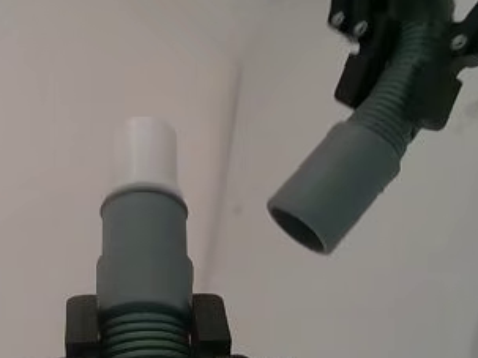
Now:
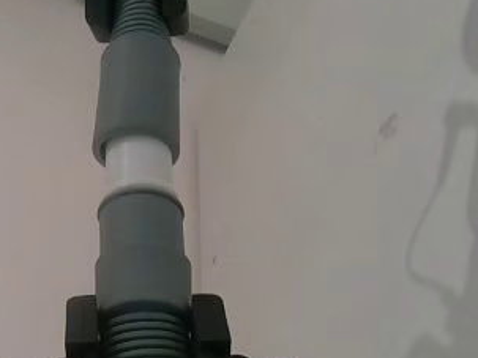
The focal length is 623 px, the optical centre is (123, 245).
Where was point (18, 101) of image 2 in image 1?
[65, 3]
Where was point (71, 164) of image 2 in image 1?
[111, 83]
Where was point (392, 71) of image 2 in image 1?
out of view
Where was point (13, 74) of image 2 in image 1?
out of view
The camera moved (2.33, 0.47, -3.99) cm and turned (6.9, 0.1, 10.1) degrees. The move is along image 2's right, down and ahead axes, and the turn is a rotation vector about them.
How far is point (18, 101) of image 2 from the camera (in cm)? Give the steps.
Match in image 1: (65, 3)
Lens distortion: small
Without the rotation = (65, 3) rotated by (-6.9, -0.1, -10.1) degrees = (32, 99)
Shift in x = 32 - 18 = 14 px
Pixels from centre = 32 - 123 = -91 px
Depth = (focal length * move right - pixels from centre * move ahead) / shift = (623 * 2.33 - (-91) * (-3.99)) / 14 = (1451.59 - 363.09) / 14 = 1088.5 / 14 = 77.8 cm
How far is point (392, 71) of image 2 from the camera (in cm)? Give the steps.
Match in image 1: out of view, so can't triangulate
Depth ~ 42.8 cm
